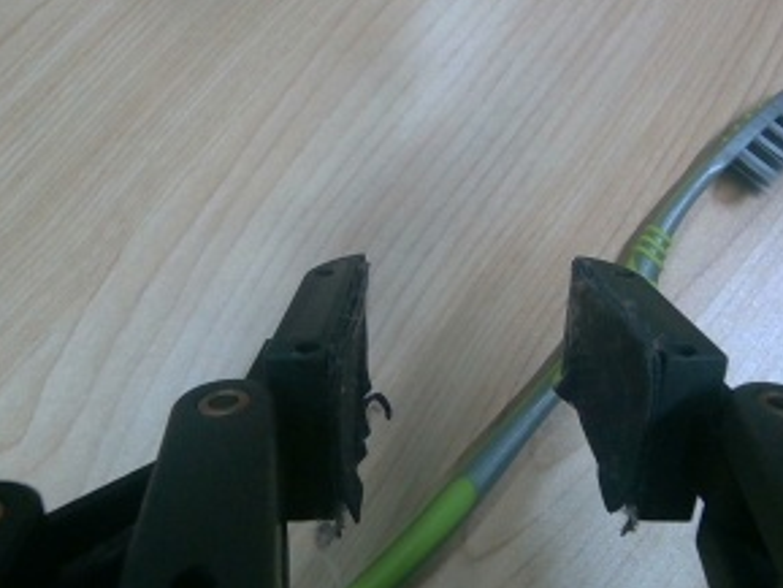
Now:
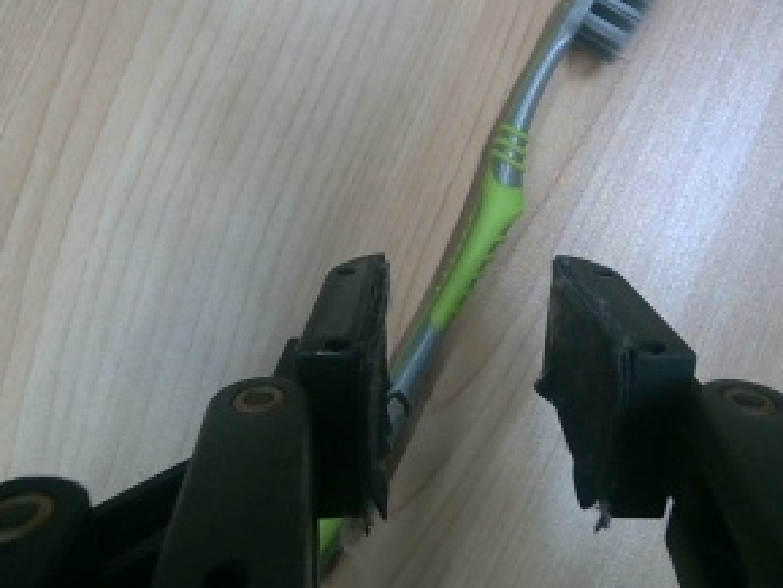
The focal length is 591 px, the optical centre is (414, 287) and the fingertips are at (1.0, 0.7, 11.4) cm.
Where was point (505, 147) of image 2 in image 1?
[649, 245]
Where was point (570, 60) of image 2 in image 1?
[717, 187]
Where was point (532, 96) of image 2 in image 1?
[681, 206]
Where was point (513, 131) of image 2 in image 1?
[659, 232]
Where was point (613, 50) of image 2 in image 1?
[761, 184]
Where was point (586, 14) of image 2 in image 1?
[742, 150]
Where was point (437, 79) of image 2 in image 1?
[594, 177]
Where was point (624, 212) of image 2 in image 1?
[746, 329]
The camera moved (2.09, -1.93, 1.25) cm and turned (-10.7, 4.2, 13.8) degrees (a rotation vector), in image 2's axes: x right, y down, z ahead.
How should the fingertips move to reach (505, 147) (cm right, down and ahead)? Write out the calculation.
In image 1: (649, 245)
Lens distortion: small
With the camera's turn undone = (649, 245) rotated by (10.7, -4.2, -13.8) degrees = (578, 83)
Disparity in x = 578 − 505 = 73 px
Pixels from centre = 578 − 414 = 164 px
Depth = (focal length × move right − pixels from centre × move ahead) ÷ disparity = (591 × 2.09 − 164 × 1.25) ÷ 73 = (1235.19 − 205) ÷ 73 = 1030.19 ÷ 73 = 14.1 cm
Right of the camera = (x − centre x) × depth ÷ focal length = (505 − 414) × 14.1 ÷ 591 = 2.2 cm
Down from the camera = (y − centre y) × depth ÷ focal length = (147 − 287) × 14.1 ÷ 591 = -3.3 cm
From the fingertips = (right, down, depth) − fingertips = (2.2, -3.3, 14.1) − (1.0, 0.7, 11.4) = (1.2, -4.0, 2.7) cm
Between the fingers? no
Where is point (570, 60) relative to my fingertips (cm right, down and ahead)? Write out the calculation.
In image 1: (717, 187)
Lens distortion: small
With the camera's turn undone = (717, 187) rotated by (10.7, -4.2, -13.8) degrees = (635, 7)
Disparity in x = 635 − 570 = 65 px
Pixels from centre = 635 − 414 = 221 px
Depth = (focal length × move right − pixels from centre × move ahead) ÷ disparity = (591 × 2.09 − 221 × 1.25) ÷ 65 = (1235.19 − 276.25) ÷ 65 = 958.94 ÷ 65 = 14.8 cm
Right of the camera = (x − centre x) × depth ÷ focal length = (570 − 414) × 14.8 ÷ 591 = 3.9 cm
Down from the camera = (y − centre y) × depth ÷ focal length = (60 − 287) × 14.8 ÷ 591 = -5.7 cm
From the fingertips = (right, down, depth) − fingertips = (3.9, -5.7, 14.8) − (1.0, 0.7, 11.4) = (2.9, -6.4, 3.4) cm
Between the fingers? no
